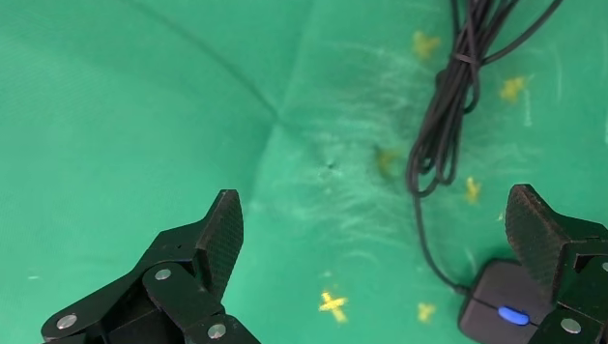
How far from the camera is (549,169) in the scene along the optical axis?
232 millimetres

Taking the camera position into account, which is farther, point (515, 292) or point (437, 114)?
point (515, 292)

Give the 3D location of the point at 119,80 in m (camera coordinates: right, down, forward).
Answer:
(-0.083, -0.041, 0.200)

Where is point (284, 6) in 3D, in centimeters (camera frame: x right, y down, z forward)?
(-0.8, -7.7, 19.8)

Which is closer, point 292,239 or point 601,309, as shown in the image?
point 601,309

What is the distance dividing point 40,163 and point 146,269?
13.1cm

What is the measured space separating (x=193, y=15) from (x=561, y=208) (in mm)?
229

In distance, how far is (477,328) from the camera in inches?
9.80

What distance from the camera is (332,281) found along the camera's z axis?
240mm

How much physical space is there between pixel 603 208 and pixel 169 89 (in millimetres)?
259

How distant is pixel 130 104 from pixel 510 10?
0.190 meters

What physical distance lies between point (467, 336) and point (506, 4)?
19.5 cm

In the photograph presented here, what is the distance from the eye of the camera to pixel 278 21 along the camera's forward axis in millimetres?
200

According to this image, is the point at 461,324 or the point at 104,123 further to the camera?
the point at 461,324

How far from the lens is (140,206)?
0.216 meters

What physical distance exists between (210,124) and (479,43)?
0.443ft

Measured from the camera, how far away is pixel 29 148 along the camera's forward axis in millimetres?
204

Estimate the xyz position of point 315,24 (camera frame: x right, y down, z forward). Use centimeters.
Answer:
(0.6, -7.0, 20.2)

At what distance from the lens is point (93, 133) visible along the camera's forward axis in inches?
8.08

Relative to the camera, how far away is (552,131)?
22.6 centimetres

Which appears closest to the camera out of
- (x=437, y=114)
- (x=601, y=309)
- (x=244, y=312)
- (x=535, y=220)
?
(x=601, y=309)

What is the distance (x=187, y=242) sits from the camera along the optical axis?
0.386 feet

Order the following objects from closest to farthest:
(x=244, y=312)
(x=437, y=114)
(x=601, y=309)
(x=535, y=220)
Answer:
(x=601, y=309)
(x=535, y=220)
(x=437, y=114)
(x=244, y=312)
